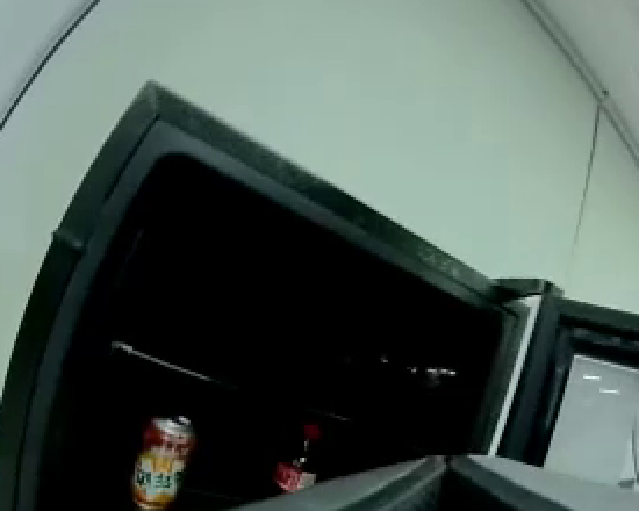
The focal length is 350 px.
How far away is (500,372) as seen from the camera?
27.9cm

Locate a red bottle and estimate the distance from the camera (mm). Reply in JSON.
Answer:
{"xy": [298, 465], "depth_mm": 437}

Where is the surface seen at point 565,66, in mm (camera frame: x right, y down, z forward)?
(1185, -1037, 1408)

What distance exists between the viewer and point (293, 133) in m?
0.92

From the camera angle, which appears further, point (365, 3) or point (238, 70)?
point (365, 3)

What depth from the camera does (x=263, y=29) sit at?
0.90m

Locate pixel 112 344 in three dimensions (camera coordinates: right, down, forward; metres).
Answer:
(-0.175, 0.069, 0.288)

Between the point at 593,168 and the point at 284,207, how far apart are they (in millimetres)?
1886

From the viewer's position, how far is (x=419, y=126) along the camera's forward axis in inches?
41.47

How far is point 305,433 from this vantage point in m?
0.46

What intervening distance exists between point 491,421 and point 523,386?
0.05m

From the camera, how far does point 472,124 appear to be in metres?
1.14

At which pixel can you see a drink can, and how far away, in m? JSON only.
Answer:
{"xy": [161, 465], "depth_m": 0.390}

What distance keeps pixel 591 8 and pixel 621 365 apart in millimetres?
1960

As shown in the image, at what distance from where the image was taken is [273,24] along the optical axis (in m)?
0.91

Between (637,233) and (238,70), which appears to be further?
(637,233)

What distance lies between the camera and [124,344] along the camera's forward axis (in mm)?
309

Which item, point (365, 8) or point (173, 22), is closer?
point (173, 22)

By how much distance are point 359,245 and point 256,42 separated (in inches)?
33.23
